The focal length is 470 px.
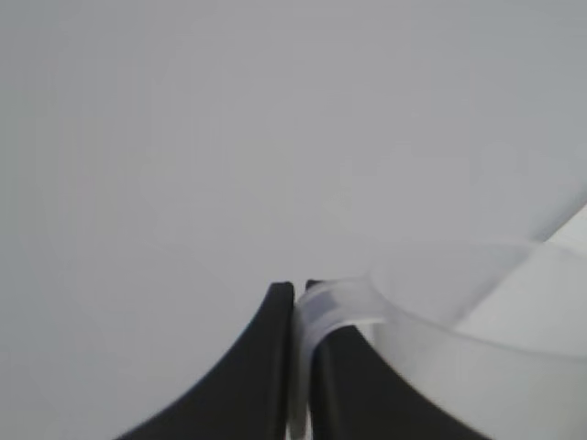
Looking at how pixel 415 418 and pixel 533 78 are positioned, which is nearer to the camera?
pixel 415 418

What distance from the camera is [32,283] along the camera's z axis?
0.435 metres

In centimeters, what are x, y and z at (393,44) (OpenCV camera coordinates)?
(9.4, -16.3, 47.3)

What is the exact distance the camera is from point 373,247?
1.499 feet

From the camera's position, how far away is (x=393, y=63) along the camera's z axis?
0.472 meters

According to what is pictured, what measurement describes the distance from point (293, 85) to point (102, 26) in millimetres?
188

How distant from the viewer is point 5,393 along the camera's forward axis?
16.93 inches

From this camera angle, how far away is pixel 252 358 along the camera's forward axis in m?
0.084

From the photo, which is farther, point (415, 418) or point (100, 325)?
point (100, 325)

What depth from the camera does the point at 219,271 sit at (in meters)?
0.442

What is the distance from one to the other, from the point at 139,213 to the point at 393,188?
0.242 m

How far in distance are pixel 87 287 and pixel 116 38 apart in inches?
9.21

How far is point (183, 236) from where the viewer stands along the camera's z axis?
17.37 inches

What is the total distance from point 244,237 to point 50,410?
23.1 cm

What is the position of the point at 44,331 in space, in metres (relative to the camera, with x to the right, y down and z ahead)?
(-0.231, 0.112, 0.432)

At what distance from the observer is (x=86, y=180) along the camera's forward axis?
43.9 centimetres

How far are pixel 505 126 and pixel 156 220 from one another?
35.4cm

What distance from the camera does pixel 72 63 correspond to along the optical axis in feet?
1.466

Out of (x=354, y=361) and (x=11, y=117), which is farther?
(x=11, y=117)

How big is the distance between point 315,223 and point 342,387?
0.377 m

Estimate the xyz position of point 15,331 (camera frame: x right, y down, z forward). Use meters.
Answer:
(-0.258, 0.112, 0.433)
